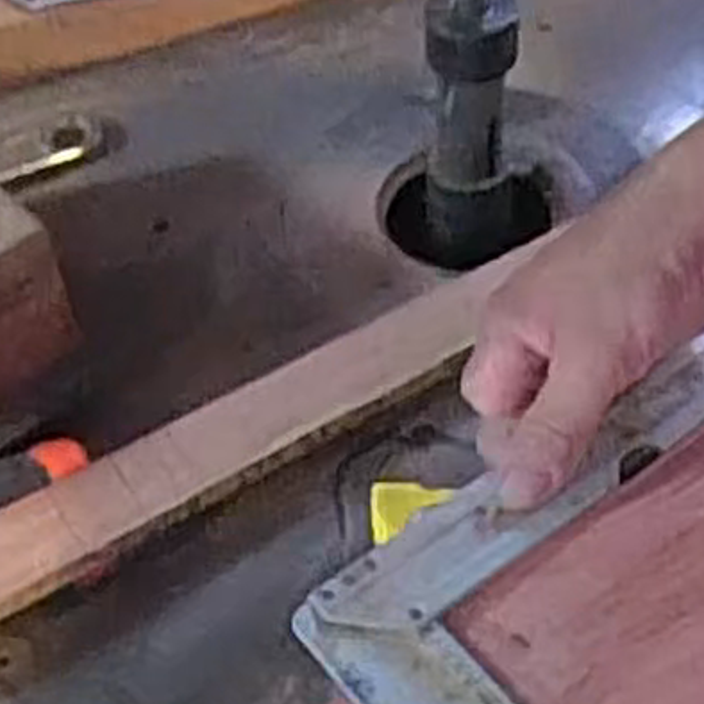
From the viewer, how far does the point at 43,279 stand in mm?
618

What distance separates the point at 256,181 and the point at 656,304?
0.349 meters

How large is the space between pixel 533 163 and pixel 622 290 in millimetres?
302

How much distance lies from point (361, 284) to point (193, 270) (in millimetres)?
94

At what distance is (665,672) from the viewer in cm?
44.0

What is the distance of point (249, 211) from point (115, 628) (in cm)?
26.8

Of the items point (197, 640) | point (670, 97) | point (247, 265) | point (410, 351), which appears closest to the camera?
point (197, 640)

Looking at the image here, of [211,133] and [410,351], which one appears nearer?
[410,351]

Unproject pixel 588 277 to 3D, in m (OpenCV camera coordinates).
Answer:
(0.085, -0.027, 0.465)

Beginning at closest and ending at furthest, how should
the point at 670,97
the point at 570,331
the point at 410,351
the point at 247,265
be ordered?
1. the point at 570,331
2. the point at 410,351
3. the point at 247,265
4. the point at 670,97

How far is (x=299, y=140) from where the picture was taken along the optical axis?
778 mm

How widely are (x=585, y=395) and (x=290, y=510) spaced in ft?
0.604

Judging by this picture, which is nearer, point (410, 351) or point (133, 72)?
point (410, 351)

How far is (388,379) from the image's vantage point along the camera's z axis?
0.617 metres

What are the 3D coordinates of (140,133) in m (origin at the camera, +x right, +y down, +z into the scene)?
(-0.128, -0.133, 0.775)

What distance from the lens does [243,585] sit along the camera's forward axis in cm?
58.9

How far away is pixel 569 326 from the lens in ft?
1.545

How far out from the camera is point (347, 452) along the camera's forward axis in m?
0.611

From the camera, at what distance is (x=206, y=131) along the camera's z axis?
30.58 inches

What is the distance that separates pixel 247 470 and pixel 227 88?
309 millimetres

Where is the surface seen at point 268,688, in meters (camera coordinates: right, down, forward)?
(-0.036, 0.143, 0.554)

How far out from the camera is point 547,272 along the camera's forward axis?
476 mm

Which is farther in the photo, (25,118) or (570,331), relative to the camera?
(25,118)
